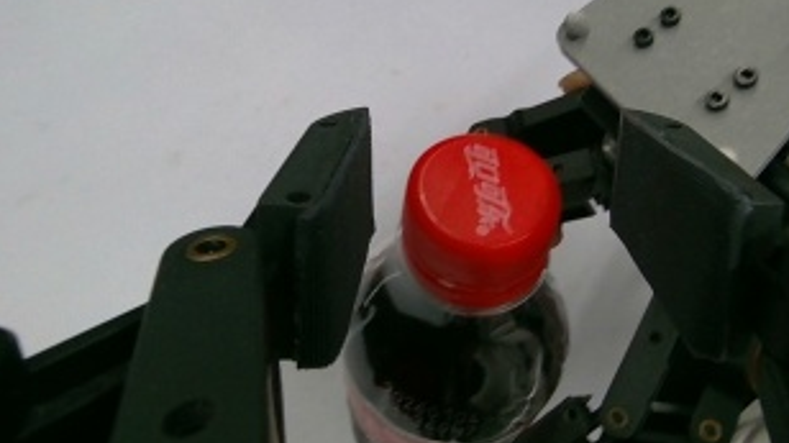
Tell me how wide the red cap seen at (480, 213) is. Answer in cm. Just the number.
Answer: 3.1
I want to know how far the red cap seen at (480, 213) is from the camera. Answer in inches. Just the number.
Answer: 4.2
